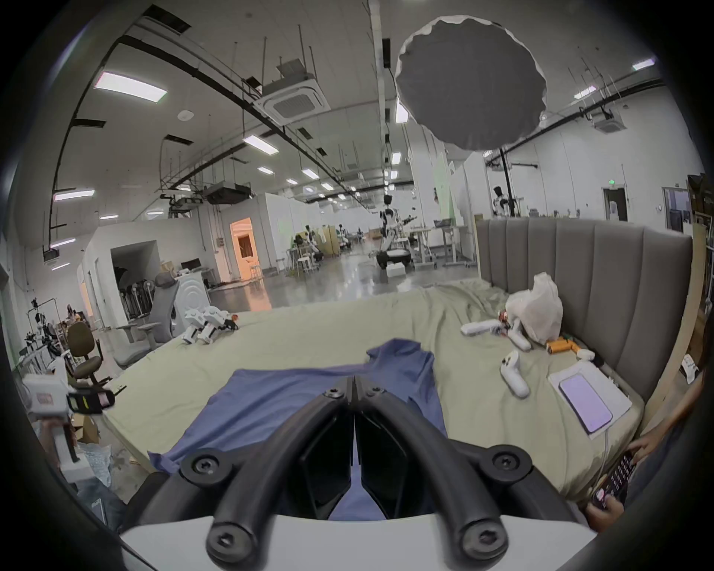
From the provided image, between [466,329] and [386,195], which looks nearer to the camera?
[466,329]

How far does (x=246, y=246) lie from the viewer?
23.468 feet

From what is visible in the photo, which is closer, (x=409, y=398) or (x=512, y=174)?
(x=409, y=398)

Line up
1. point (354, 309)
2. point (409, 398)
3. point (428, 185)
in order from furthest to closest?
point (428, 185) → point (354, 309) → point (409, 398)

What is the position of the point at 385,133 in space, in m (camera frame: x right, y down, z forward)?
(0.952, -5.213, 5.988)

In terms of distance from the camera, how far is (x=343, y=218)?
7743 mm

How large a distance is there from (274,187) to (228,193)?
1.888 meters

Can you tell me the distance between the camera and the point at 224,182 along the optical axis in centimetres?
554.1

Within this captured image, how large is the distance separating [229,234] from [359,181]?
5.442m

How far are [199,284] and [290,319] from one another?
7.759 ft

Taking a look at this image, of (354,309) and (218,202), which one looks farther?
(218,202)

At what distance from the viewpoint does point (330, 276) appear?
15.708 feet

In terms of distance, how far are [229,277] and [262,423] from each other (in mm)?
8338

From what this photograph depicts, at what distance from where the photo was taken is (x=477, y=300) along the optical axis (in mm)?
828

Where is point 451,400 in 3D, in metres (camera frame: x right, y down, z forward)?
(0.208, 0.253, 0.393)

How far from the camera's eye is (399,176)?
23.456 feet

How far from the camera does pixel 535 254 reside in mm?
580

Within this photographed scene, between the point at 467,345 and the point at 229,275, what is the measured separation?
28.033ft

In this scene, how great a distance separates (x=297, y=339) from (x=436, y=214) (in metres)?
5.778

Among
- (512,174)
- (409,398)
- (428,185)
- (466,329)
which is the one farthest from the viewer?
(512,174)

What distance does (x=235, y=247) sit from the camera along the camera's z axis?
6992mm

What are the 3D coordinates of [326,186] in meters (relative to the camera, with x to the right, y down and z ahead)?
(-1.178, -3.780, 7.442)

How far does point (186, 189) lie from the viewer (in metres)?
5.454
